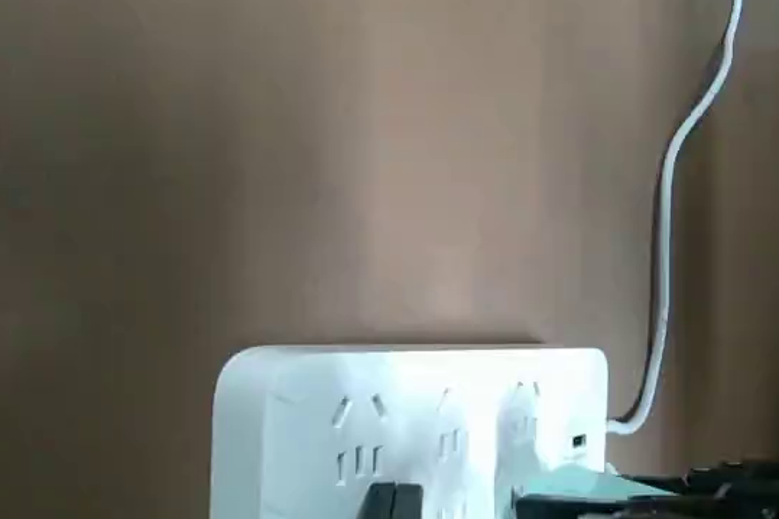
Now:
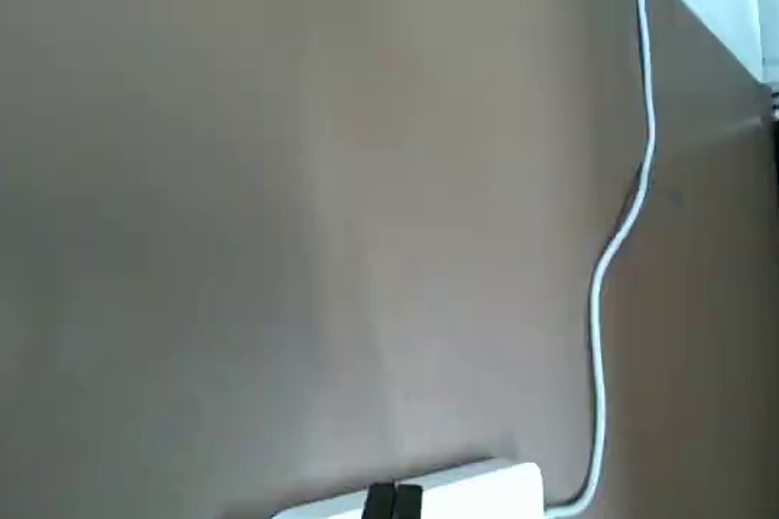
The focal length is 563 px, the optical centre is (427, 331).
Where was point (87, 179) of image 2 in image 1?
out of view
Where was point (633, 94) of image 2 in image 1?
out of view
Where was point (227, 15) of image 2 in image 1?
out of view
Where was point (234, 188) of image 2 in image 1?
out of view
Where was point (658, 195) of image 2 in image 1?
[735, 84]
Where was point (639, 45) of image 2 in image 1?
out of view
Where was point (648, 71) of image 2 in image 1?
out of view
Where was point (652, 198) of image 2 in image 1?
[731, 82]
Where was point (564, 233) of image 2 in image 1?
[640, 85]
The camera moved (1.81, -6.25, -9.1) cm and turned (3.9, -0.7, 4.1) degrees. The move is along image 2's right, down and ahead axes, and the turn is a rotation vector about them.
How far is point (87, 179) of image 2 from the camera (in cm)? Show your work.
Same point in image 1: out of view, so can't triangulate
Depth by eye ≈ 20.4 cm
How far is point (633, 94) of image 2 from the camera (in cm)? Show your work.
Same point in image 1: out of view, so can't triangulate
Depth by eye ≈ 58.2 cm
